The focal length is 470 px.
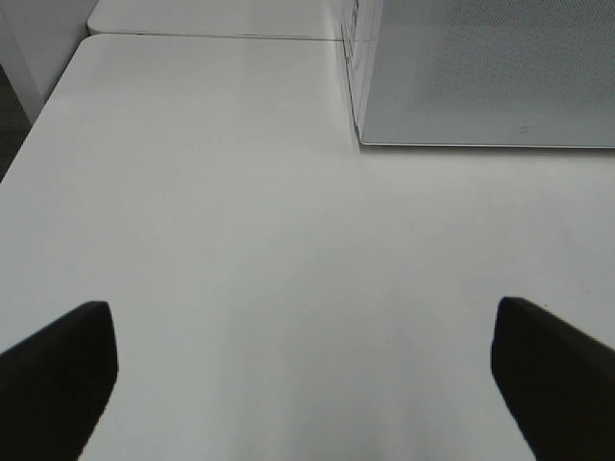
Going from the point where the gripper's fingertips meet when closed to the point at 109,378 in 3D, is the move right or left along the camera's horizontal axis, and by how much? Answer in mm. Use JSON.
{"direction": "left", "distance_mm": 48}

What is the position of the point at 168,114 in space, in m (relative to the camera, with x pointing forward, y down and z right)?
(0.560, -0.112, -0.161)

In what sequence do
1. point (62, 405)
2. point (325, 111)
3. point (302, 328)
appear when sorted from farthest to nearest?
point (325, 111)
point (302, 328)
point (62, 405)

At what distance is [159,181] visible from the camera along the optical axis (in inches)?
19.15

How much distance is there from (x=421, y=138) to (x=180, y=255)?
0.279 metres

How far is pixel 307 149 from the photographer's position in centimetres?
52.9

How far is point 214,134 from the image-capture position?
540 mm

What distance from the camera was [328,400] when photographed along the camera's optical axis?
0.343 metres

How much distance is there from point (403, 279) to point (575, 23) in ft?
0.892

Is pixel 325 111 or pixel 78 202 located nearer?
pixel 78 202

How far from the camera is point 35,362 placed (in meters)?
0.088

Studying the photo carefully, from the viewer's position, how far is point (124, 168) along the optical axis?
497 mm

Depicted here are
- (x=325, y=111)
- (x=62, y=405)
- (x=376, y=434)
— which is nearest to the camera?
(x=62, y=405)

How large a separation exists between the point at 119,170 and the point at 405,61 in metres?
0.306

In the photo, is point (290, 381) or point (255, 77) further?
point (255, 77)

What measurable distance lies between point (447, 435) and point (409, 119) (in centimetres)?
29.6

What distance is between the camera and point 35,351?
90 millimetres

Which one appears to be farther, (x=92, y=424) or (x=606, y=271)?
(x=606, y=271)

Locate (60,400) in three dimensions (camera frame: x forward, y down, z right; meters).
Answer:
(0.095, 0.038, -0.049)

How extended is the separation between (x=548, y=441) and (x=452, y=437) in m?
0.262

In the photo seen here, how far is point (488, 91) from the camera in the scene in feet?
1.547

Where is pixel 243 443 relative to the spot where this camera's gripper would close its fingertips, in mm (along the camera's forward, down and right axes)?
(201, 126, -42)

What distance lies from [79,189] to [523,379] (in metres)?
0.462

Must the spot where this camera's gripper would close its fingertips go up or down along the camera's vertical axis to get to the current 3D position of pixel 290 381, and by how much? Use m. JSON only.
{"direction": "down", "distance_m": 0.095}

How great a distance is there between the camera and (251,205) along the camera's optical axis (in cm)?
47.0

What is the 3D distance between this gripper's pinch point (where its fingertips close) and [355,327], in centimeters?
27.4

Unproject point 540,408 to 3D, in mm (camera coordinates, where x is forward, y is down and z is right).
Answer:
(102, 42, 50)
